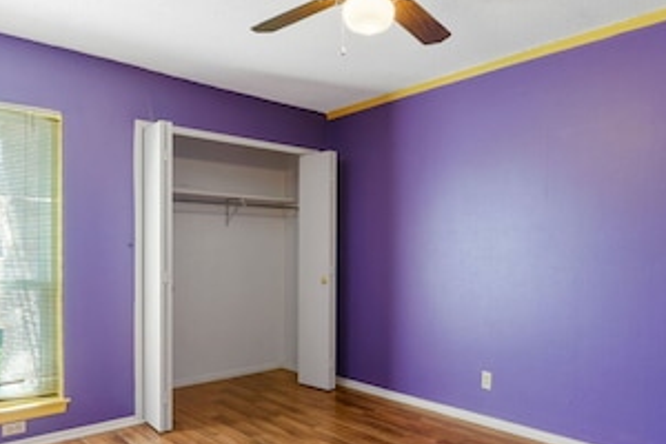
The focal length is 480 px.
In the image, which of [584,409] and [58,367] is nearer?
[584,409]

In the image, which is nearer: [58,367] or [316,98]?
[58,367]

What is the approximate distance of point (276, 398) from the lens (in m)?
4.06

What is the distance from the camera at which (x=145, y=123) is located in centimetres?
367

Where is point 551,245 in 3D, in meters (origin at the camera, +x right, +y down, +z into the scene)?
(1.43, 0.16, 3.01)

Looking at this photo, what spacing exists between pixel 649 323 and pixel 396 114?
2.47 m

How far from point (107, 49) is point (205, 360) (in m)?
2.77

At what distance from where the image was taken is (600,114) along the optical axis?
282 cm

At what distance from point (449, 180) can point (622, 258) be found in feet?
4.48

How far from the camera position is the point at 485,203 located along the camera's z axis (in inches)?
134

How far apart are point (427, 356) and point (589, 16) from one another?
256 cm

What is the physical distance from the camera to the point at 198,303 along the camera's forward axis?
4.64 meters

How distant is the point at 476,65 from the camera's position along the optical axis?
3480mm

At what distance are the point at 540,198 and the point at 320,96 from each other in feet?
6.87

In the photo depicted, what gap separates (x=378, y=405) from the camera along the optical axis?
385 cm

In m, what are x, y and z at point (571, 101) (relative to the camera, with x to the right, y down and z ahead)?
(1.52, -0.75, 2.96)

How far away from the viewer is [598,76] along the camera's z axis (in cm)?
284

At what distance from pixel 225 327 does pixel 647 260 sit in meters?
3.67

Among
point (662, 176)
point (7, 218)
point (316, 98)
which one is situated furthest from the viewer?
point (316, 98)

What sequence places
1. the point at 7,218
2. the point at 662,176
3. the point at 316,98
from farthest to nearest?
the point at 316,98 → the point at 7,218 → the point at 662,176

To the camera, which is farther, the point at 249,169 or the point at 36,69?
the point at 249,169

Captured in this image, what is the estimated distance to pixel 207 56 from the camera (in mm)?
3453

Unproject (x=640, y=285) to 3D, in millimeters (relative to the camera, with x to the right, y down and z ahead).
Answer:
(1764, 367, 2604)
